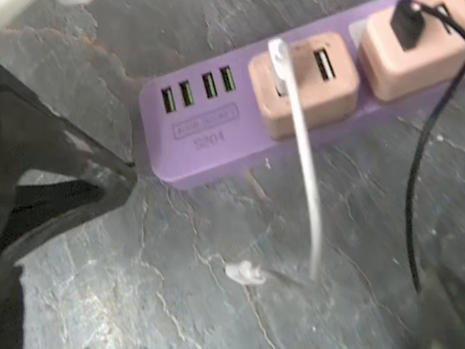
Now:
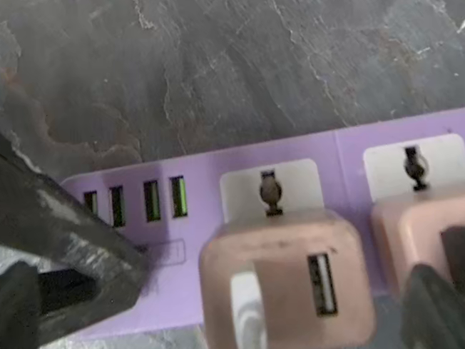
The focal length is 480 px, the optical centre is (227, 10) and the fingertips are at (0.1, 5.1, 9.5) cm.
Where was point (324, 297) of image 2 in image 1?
[328, 69]
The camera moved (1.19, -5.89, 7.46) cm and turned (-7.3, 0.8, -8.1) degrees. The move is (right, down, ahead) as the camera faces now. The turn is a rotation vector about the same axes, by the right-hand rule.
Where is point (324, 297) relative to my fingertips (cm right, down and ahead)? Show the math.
Same point in image 1: (328, 69)
Lens distortion: small
With the camera's turn undone = (328, 69) rotated by (7.3, -0.8, 8.1) degrees = (315, 21)
Disparity in y = 21 − 297 = -276 px
Pixels from centre = 21 − 10 = 11 px
Depth = (focal length × move down − pixels from centre × move ahead) ÷ disparity = (480 × (-5.89) − 11 × 7.46) ÷ (-276) = (-2827.2 − 82.06) ÷ (-276) = -2909.26 ÷ (-276) = 10.5 cm
Right of the camera ≈ 2.2 cm
Down from the camera ≈ 5.9 cm
Offset = (right, down, depth) − fingertips = (2.2, 5.9, 10.5) − (0.1, 5.1, 9.5) = (2.1, 0.8, 1.0) cm
Between the fingers? maybe
